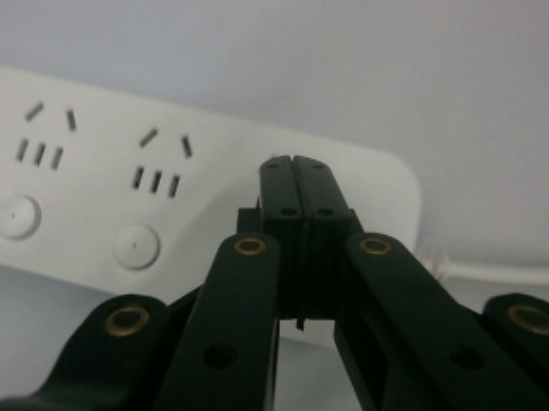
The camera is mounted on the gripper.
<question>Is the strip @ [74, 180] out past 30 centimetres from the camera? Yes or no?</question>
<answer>no</answer>
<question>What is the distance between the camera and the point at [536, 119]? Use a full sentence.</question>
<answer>From the viewpoint of this photo, the point at [536, 119] is 16.3 centimetres away.</answer>
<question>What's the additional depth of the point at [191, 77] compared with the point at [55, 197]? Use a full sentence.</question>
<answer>The point at [191, 77] is more remote from the camera than the point at [55, 197] by 4.0 centimetres.</answer>
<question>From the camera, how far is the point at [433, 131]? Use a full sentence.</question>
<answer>From the look of it, the point at [433, 131] is 16.2 centimetres from the camera.</answer>
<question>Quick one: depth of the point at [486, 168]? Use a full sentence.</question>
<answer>From the viewpoint of this photo, the point at [486, 168] is 15.9 centimetres away.</answer>
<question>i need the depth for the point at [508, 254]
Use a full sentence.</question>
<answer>The camera is separated from the point at [508, 254] by 15.4 centimetres.</answer>
